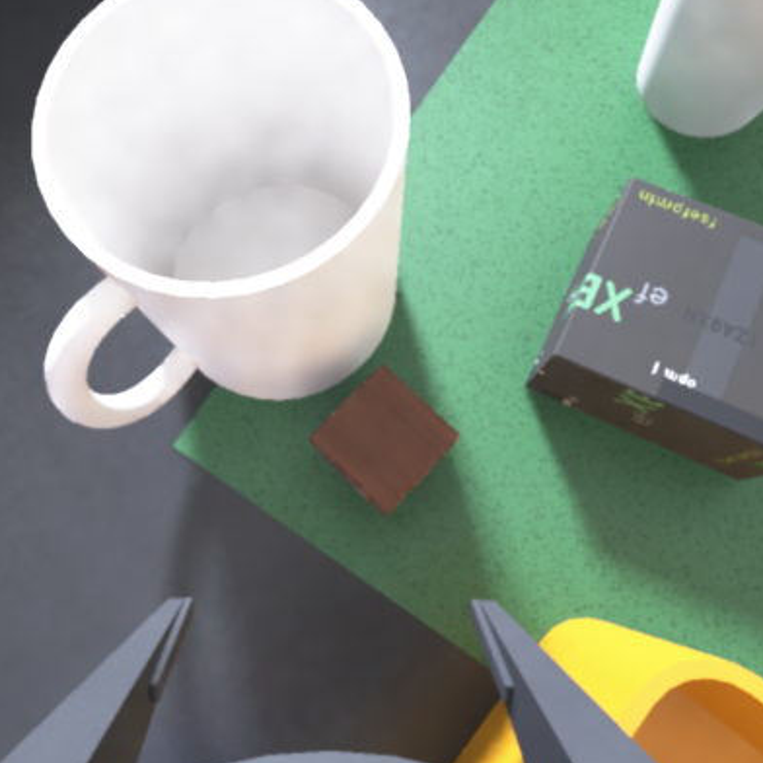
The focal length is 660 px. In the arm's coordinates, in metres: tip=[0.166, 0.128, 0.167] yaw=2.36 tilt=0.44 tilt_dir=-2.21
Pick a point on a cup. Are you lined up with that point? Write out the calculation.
Cup: at (762, 24)
Going straight down, the gripper lands at: (345, 587)
Error right in the picture ≈ 0.127 m
Error up in the picture ≈ 0.168 m
Picture right, in the arm's axes = (cos(yaw), sin(yaw)) = (cos(2.36), sin(2.36)) = (-0.710, 0.704)
Picture up, in the arm's axes = (-sin(yaw), cos(yaw)) = (-0.704, -0.710)
Move = error right × picture right + error up × picture up = 0.127 × (-0.710, 0.704) + 0.168 × (-0.704, -0.710) = (-0.208, -0.030) m
Goal = tip + move = (0.166, 0.128) + (-0.208, -0.030) = (-0.042, 0.098) m
Length of the move = √((-0.208)² + (-0.030)²) = 0.210 m
Lined up (within 0.02 m)? 0.210 ≥ 0.02, so no
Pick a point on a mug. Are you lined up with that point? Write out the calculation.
Mug: at (226, 180)
Going straight down, the gripper lands at: (345, 587)
Error right in the picture ≈ -0.045 m
Error up in the picture ≈ 0.150 m
Picture right, in the arm's axes = (cos(yaw), sin(yaw)) = (cos(2.36), sin(2.36)) = (-0.710, 0.704)
Picture up, in the arm's axes = (-sin(yaw), cos(yaw)) = (-0.704, -0.710)
Move = error right × picture right + error up × picture up = -0.045 × (-0.710, 0.704) + 0.150 × (-0.704, -0.710) = (-0.074, -0.138) m
Goal = tip + move = (0.166, 0.128) + (-0.074, -0.138) = (0.092, -0.010) m
Length of the move = √((-0.074)² + (-0.138)²) = 0.157 m
Lined up (within 0.02 m)? 0.157 ≥ 0.02, so no
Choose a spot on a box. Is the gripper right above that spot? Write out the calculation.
Box: at (705, 333)
Going straight down, the gripper lands at: (345, 587)
Error right in the picture ≈ 0.112 m
Error up in the picture ≈ 0.079 m
Picture right, in the arm's axes = (cos(yaw), sin(yaw)) = (cos(2.36), sin(2.36)) = (-0.710, 0.704)
Picture up, in the arm's axes = (-sin(yaw), cos(yaw)) = (-0.704, -0.710)
Move = error right × picture right + error up × picture up = 0.112 × (-0.710, 0.704) + 0.079 × (-0.704, -0.710) = (-0.135, 0.023) m
Goal = tip + move = (0.166, 0.128) + (-0.135, 0.023) = (0.031, 0.151) m
Length of the move = √((-0.135)² + 0.023²) = 0.137 m
Lined up (within 0.02 m)? 0.137 ≥ 0.02, so no
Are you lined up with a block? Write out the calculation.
Block: at (384, 440)
Going straight down, the gripper lands at: (345, 587)
Error right in the picture ≈ 0.014 m
Error up in the picture ≈ 0.047 m
Picture right, in the arm's axes = (cos(yaw), sin(yaw)) = (cos(2.36), sin(2.36)) = (-0.710, 0.704)
Picture up, in the arm's axes = (-sin(yaw), cos(yaw)) = (-0.704, -0.710)
Move = error right × picture right + error up × picture up = 0.014 × (-0.710, 0.704) + 0.047 × (-0.704, -0.710) = (-0.043, -0.024) m
Goal = tip + move = (0.166, 0.128) + (-0.043, -0.024) = (0.123, 0.104) m
Length of the move = √((-0.043)² + (-0.024)²) = 0.049 m
Lined up (within 0.02 m)? 0.049 ≥ 0.02, so no
